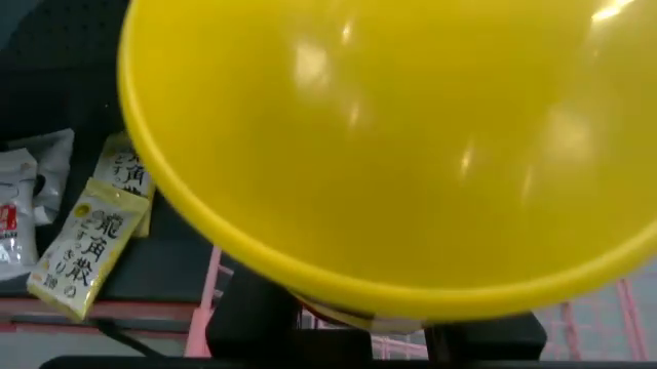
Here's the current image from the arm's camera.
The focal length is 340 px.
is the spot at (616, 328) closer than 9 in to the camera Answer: no
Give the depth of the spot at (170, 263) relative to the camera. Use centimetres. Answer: 50.8 cm
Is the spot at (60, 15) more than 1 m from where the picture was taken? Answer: no
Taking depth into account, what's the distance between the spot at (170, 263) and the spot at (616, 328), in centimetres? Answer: 55.4 cm
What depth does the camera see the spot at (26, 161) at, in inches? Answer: 22.3 in
